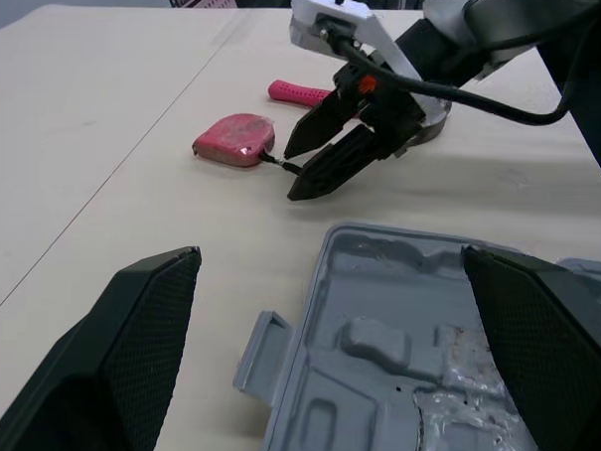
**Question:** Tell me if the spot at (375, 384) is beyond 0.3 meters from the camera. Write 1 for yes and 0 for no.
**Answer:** 0

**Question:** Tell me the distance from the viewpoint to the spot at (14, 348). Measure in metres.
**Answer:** around 0.234 meters

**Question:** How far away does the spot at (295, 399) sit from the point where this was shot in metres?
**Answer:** around 0.185 meters

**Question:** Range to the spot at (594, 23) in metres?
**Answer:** around 0.216 meters

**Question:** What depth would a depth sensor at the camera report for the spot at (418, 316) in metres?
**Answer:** around 0.218 meters

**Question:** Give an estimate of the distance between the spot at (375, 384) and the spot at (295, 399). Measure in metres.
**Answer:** around 0.040 meters

